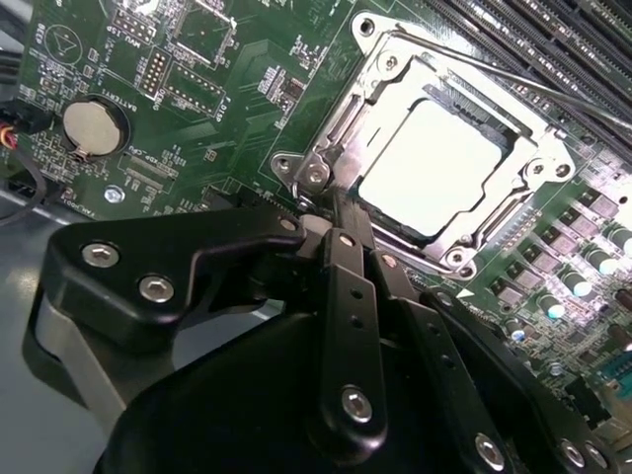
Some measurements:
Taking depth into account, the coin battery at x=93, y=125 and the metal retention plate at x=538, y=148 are 6.5in apart.
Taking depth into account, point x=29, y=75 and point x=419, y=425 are 6.6in apart.
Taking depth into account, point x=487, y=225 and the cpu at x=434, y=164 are 1.5in apart.
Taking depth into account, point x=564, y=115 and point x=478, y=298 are 3.4in apart.
